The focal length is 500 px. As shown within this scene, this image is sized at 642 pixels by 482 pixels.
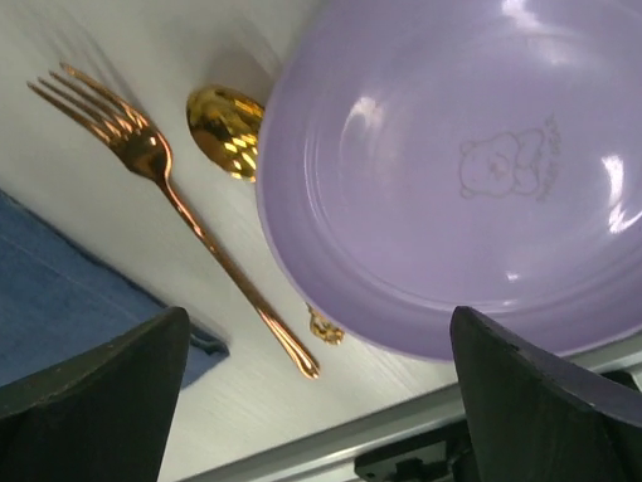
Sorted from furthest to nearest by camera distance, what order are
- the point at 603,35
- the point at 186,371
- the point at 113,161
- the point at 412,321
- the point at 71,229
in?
the point at 186,371 → the point at 412,321 → the point at 71,229 → the point at 113,161 → the point at 603,35

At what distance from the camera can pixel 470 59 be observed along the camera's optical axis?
17.9 cm

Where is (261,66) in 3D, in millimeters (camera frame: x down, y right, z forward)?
(-65, -22, 185)

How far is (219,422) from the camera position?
1.131 feet

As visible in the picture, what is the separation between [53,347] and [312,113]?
21.8 centimetres

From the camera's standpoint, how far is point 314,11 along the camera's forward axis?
0.172m

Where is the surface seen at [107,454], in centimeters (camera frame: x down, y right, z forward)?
(4.1, -4.0, 9.3)

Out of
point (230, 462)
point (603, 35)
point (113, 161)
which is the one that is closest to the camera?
point (603, 35)

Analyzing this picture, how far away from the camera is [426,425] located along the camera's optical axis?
332mm

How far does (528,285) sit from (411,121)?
111mm

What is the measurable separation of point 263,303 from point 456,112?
0.139m

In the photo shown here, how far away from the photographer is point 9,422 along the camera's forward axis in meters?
0.066

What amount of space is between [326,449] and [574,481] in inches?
12.34

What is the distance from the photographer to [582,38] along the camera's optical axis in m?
0.172

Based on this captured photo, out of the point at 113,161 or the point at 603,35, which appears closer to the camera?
the point at 603,35

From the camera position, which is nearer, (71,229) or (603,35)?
(603,35)

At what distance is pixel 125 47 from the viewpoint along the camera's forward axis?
183mm

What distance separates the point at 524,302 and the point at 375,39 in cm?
15.7

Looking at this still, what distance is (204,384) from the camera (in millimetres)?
317

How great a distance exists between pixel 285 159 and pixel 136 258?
0.099 m

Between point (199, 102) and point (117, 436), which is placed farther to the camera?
point (199, 102)

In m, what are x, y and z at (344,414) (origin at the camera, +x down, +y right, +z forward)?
(0.117, 0.016, 0.332)

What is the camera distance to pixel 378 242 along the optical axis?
235 millimetres
